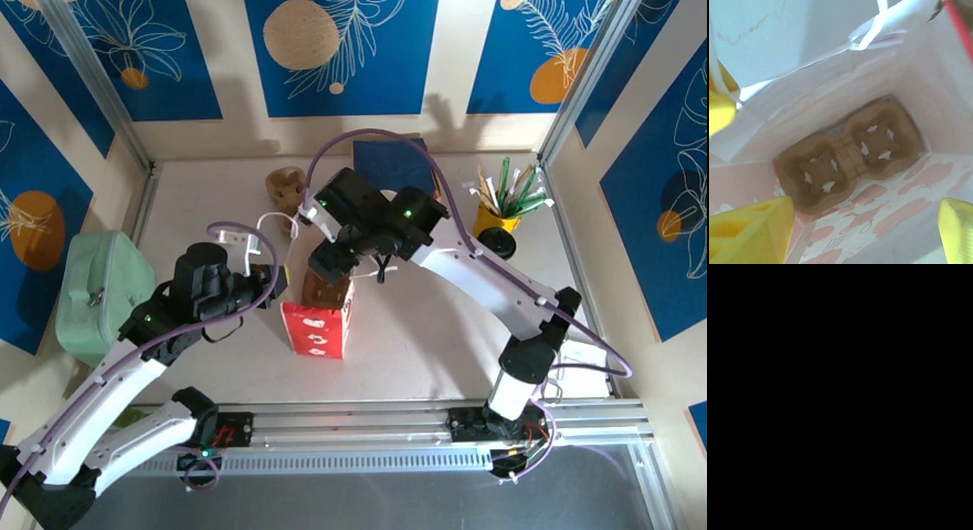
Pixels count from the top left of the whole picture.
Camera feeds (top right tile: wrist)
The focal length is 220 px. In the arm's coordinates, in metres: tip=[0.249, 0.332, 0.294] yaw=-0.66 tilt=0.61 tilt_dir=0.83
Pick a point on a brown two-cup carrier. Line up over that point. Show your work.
Brown two-cup carrier: pixel (848, 157)
Where the gripper would land: (856, 172)
Offset right in the picture ≈ -0.011 m
Offset up in the picture ≈ 0.024 m
Picture right, in the arm's axes = (cos(yaw), sin(yaw)) = (cos(-0.66), sin(-0.66)) = (0.790, -0.613)
Picture up, in the arm's axes = (-sin(yaw), cos(yaw)) = (0.613, 0.790)
Move = offset right × picture right + offset up × picture up = -0.011 × (0.790, -0.613) + 0.024 × (0.613, 0.790) = (0.006, 0.026) m
Target = tip + move = (0.249, 0.332) + (0.006, 0.026) = (0.255, 0.358) m
Distance to move = √(0.006² + 0.026²) = 0.027 m
Already lined up (within 0.02 m)? 0.027 ≥ 0.02, so no
